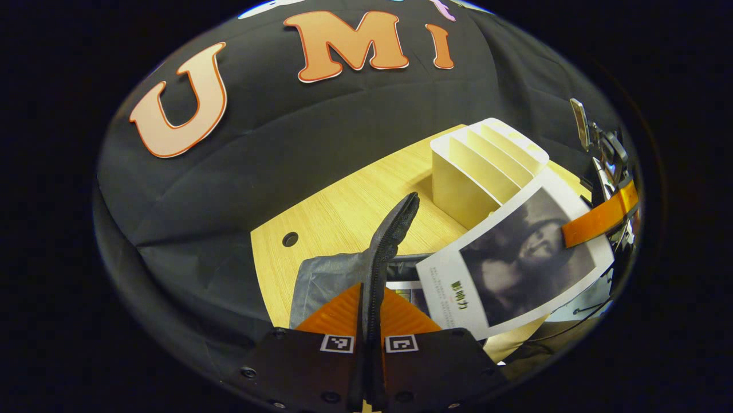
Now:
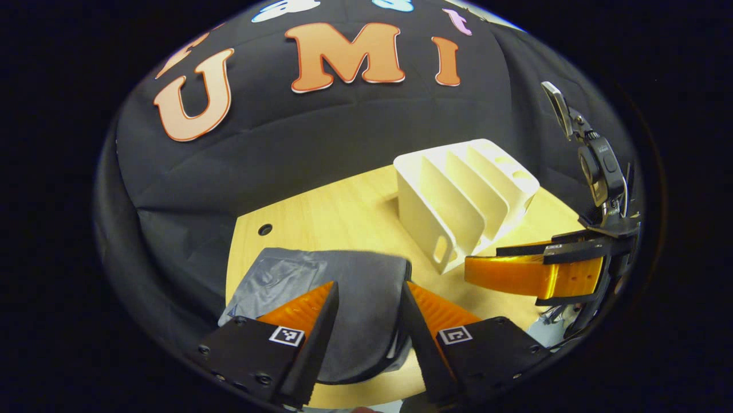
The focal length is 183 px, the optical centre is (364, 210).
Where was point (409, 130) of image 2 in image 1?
[416, 114]
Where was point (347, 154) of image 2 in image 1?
[361, 144]
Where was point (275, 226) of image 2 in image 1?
[301, 233]
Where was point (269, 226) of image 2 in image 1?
[293, 234]
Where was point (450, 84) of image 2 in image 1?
[446, 67]
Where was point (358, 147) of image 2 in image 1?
[370, 136]
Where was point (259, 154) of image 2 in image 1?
[268, 155]
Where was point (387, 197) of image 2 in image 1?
[411, 181]
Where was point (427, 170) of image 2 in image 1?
[460, 150]
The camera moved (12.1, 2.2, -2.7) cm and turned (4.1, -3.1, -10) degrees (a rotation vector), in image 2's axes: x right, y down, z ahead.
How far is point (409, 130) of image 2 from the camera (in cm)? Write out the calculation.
In image 1: (416, 114)
Lens distortion: too large to triangulate
Depth by eye ~ 63.8 cm
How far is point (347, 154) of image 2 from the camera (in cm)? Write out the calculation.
In image 1: (361, 144)
Lens distortion: too large to triangulate
Depth by eye ~ 62.1 cm
